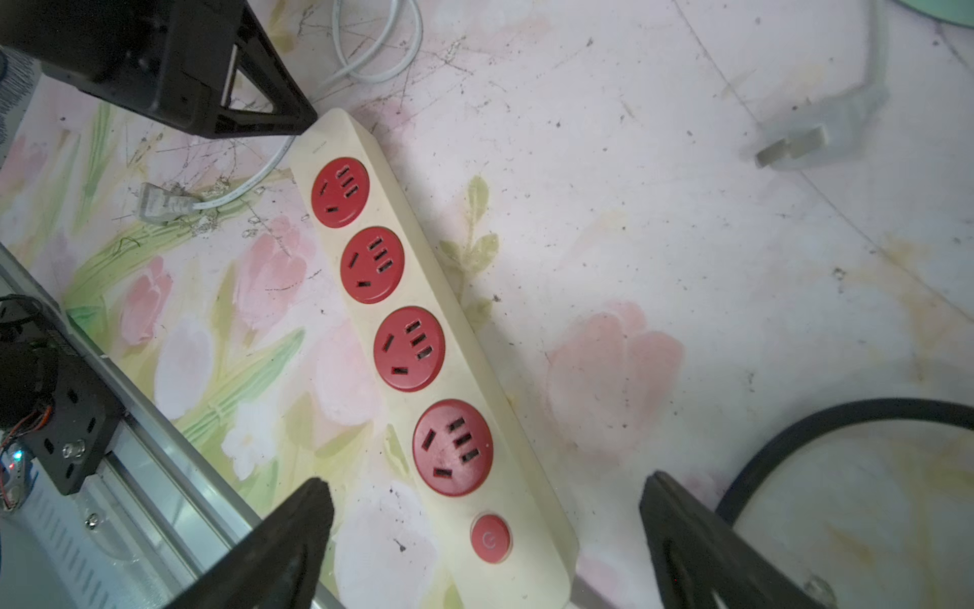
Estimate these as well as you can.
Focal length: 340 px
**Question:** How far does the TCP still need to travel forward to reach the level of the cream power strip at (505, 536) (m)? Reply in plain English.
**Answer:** That'd be 0.019 m.

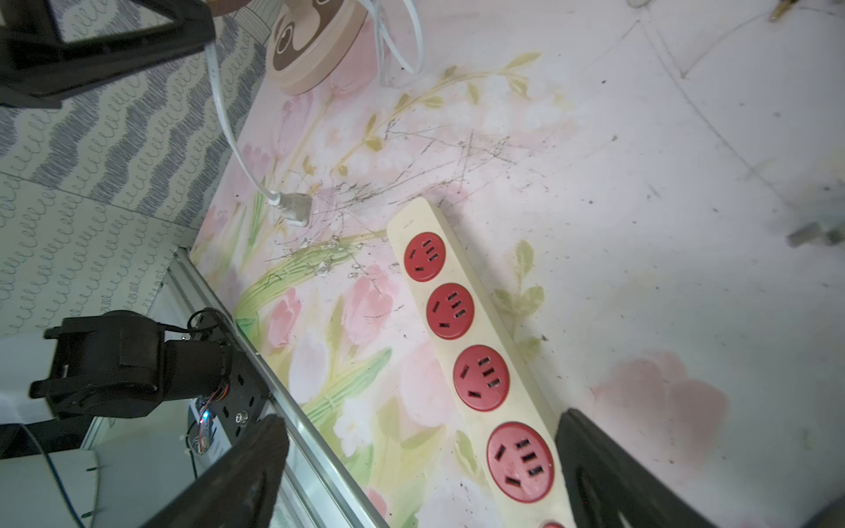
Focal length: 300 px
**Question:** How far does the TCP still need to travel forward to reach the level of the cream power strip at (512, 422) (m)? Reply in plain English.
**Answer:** That'd be 0.053 m.

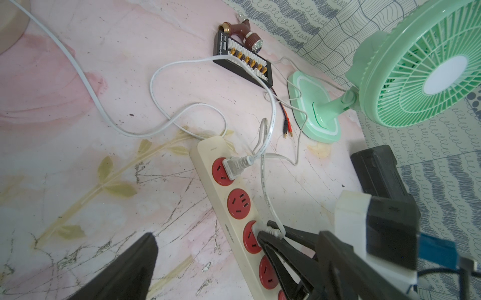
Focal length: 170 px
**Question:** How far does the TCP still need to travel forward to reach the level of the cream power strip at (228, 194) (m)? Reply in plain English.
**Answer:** That'd be 0.111 m.

